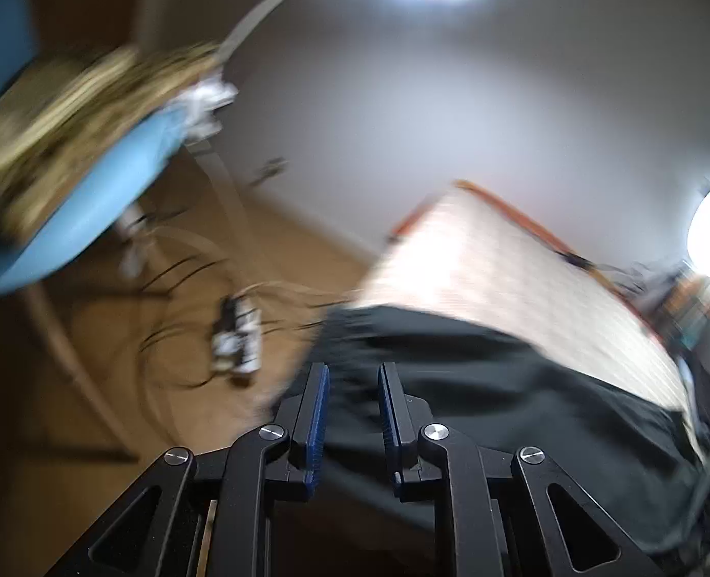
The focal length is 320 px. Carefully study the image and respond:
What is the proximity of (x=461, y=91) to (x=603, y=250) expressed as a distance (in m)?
0.462

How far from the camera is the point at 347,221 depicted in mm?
818

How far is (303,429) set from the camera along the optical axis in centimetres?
7.7

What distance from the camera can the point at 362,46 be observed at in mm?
539

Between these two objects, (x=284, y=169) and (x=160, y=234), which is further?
(x=284, y=169)

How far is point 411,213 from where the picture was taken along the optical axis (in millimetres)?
730

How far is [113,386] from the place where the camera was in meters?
0.404

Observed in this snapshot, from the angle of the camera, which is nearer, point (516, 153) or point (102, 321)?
point (102, 321)

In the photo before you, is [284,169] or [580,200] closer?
[580,200]

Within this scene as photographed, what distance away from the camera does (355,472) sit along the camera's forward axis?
15.7 cm

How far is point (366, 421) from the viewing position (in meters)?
0.179

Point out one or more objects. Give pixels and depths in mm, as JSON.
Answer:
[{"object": "power strip", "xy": [237, 335], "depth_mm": 505}, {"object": "blue chair", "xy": [93, 217], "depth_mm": 186}, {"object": "pants", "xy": [488, 386], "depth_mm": 214}]

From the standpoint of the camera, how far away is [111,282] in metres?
0.524

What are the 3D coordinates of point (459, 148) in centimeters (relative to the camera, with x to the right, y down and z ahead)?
(22.1, -29.4, 59.1)

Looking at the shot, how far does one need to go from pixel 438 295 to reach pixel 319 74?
61.8 cm

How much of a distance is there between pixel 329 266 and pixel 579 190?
62.3 cm

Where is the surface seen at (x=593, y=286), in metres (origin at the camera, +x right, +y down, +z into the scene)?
(0.472, -0.004, 0.492)

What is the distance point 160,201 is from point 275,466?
0.907 m
